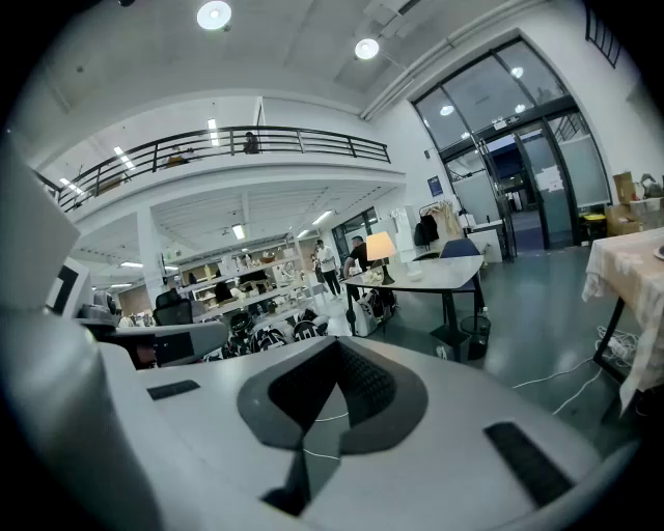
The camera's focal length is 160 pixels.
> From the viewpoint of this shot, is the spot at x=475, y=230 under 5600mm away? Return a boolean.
True
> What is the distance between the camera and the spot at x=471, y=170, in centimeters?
253.6cm.
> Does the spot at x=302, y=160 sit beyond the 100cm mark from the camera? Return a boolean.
True
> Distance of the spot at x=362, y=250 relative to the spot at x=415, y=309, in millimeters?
1157mm.
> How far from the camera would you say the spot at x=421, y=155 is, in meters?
3.154m.
